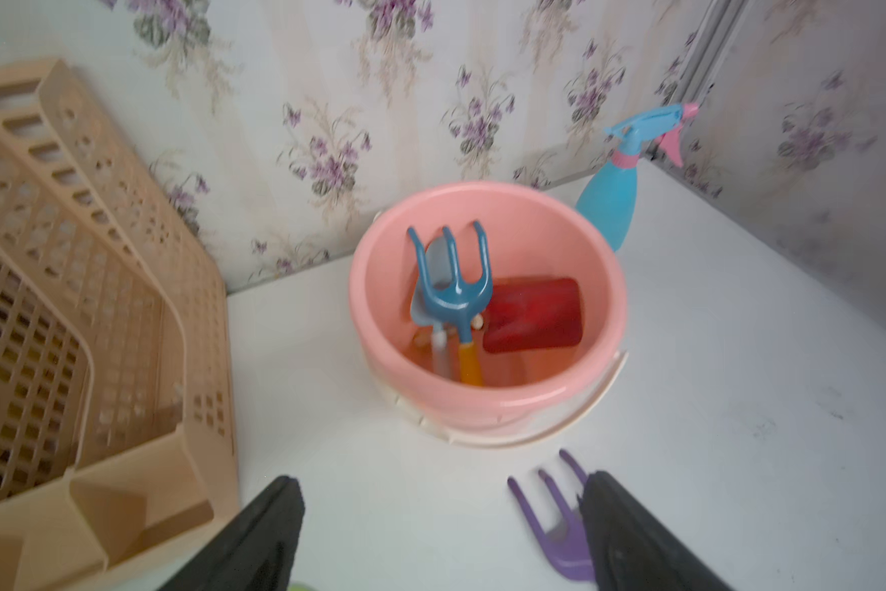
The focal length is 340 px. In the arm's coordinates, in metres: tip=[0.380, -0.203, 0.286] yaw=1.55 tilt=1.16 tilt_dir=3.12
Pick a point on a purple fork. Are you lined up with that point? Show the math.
Purple fork: at (571, 553)
Spot straight below the gripper: (443, 561)
Offset right in the picture: about 0.112 m
Offset up in the picture: about 0.003 m
Picture right, in the arm's axes = (cos(yaw), sin(yaw)) = (cos(1.55), sin(1.55)) = (0.021, 1.000)
Picture up, in the arm's axes = (-sin(yaw), cos(yaw)) = (-1.000, 0.021)
Move = offset right * picture right + offset up * picture up = 0.112 * (0.021, 1.000) + 0.003 * (-1.000, 0.021) = (-0.001, 0.112) m
Goal = tip + move = (0.380, -0.203) + (-0.001, 0.112) = (0.379, -0.091) m
Distance to move = sqrt((-0.001)^2 + 0.112^2) = 0.112 m
Lined up (within 0.02 m)? 0.112 >= 0.02, so no
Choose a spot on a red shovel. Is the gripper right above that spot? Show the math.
Red shovel: at (534, 316)
Spot straight below the gripper: (443, 561)
Offset right in the picture: about 0.085 m
Offset up in the picture: about 0.163 m
Picture right, in the arm's axes = (cos(yaw), sin(yaw)) = (cos(1.55), sin(1.55)) = (0.021, 1.000)
Picture up, in the arm's axes = (-sin(yaw), cos(yaw)) = (-1.000, 0.021)
Move = offset right * picture right + offset up * picture up = 0.085 * (0.021, 1.000) + 0.163 * (-1.000, 0.021) = (-0.161, 0.088) m
Goal = tip + move = (0.380, -0.203) + (-0.161, 0.088) = (0.219, -0.115) m
Distance to move = sqrt((-0.161)^2 + 0.088^2) = 0.183 m
Lined up (within 0.02 m)? 0.183 >= 0.02, so no
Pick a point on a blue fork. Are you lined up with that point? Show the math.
Blue fork: at (455, 291)
Spot straight below the gripper: (443, 561)
Offset right in the picture: about 0.013 m
Offset up in the picture: about 0.190 m
Picture right, in the arm's axes = (cos(yaw), sin(yaw)) = (cos(1.55), sin(1.55)) = (0.021, 1.000)
Picture up, in the arm's axes = (-sin(yaw), cos(yaw)) = (-1.000, 0.021)
Move = offset right * picture right + offset up * picture up = 0.013 * (0.021, 1.000) + 0.190 * (-1.000, 0.021) = (-0.190, 0.017) m
Goal = tip + move = (0.380, -0.203) + (-0.190, 0.017) = (0.190, -0.186) m
Distance to move = sqrt((-0.190)^2 + 0.017^2) = 0.191 m
Lined up (within 0.02 m)? 0.191 >= 0.02, so no
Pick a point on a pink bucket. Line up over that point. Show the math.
Pink bucket: at (541, 233)
Spot straight below the gripper: (443, 561)
Offset right in the picture: about 0.095 m
Offset up in the picture: about 0.226 m
Picture right, in the arm's axes = (cos(yaw), sin(yaw)) = (cos(1.55), sin(1.55)) = (0.021, 1.000)
Picture up, in the arm's axes = (-sin(yaw), cos(yaw)) = (-1.000, 0.021)
Move = offset right * picture right + offset up * picture up = 0.095 * (0.021, 1.000) + 0.226 * (-1.000, 0.021) = (-0.224, 0.100) m
Goal = tip + move = (0.380, -0.203) + (-0.224, 0.100) = (0.156, -0.103) m
Distance to move = sqrt((-0.224)^2 + 0.100^2) = 0.245 m
Lined up already (within 0.02 m)? 0.245 >= 0.02, so no
